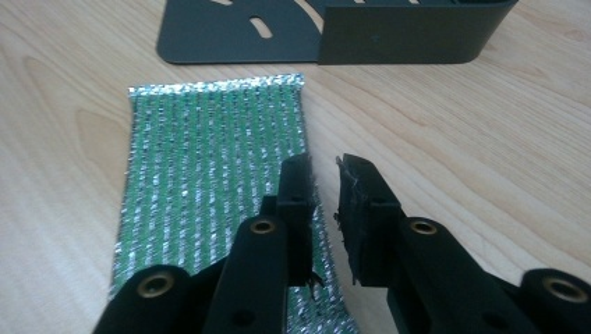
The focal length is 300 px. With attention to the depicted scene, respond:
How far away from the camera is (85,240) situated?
0.441 ft

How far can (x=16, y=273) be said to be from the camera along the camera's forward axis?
4.98 inches

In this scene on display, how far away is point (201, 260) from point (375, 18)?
15.0cm

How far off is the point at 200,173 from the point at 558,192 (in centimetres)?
18.6

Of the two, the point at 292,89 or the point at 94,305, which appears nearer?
the point at 94,305

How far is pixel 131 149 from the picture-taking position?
0.155m

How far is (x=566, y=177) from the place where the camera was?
0.534 ft

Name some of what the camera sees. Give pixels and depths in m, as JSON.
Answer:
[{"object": "dark fan-shaped slotted rack", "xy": [328, 32], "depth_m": 0.172}]

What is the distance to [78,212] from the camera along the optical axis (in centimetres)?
14.0

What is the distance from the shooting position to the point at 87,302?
0.402ft

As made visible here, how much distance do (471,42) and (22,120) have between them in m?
0.263

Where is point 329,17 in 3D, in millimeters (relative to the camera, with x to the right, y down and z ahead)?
(19, -81, 163)

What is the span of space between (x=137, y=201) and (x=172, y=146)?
32 mm

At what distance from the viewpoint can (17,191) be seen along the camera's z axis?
14.3 centimetres

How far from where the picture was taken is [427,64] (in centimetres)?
19.9

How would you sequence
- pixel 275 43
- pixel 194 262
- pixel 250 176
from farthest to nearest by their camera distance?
pixel 275 43 > pixel 250 176 > pixel 194 262

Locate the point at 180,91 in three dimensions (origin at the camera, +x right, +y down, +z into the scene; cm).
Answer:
(-6.5, -4.3, 17.2)

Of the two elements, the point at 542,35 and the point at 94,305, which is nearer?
the point at 94,305
